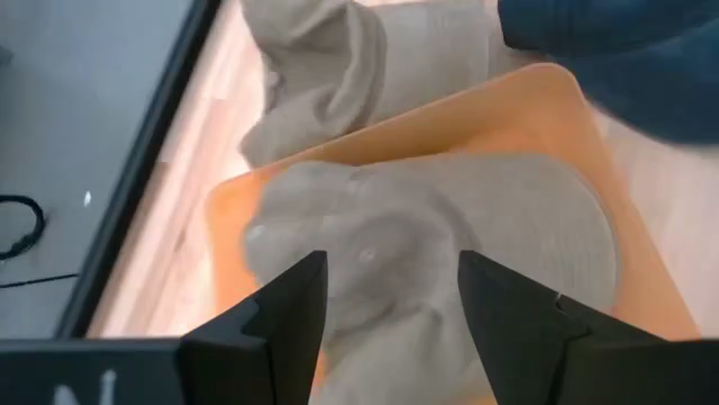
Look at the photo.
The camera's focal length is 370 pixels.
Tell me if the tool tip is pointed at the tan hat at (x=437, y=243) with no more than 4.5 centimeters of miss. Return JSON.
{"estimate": true}
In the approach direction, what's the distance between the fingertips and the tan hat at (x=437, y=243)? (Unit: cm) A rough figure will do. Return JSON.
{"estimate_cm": 5}
